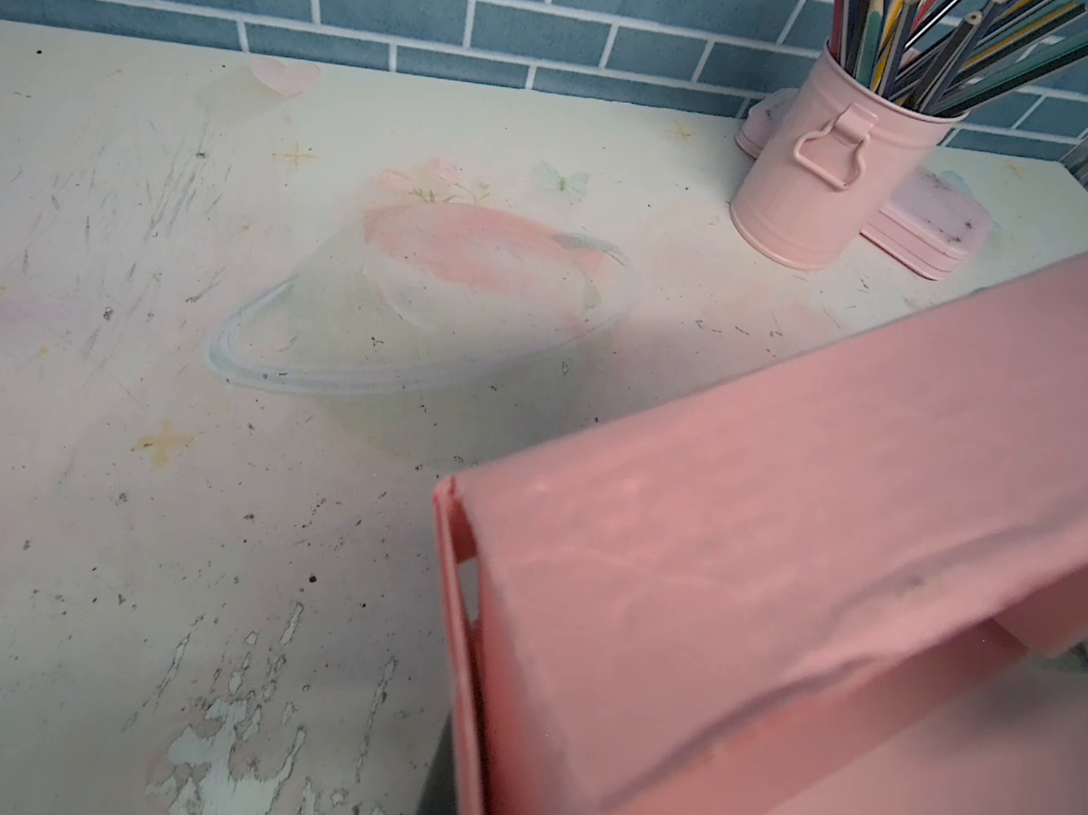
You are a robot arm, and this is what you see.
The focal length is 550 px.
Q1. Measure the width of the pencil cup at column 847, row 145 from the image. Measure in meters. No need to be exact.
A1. 0.08 meters

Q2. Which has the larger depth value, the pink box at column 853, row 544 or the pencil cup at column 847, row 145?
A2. The pencil cup

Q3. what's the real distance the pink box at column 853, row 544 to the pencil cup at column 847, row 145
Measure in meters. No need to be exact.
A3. 0.37 meters

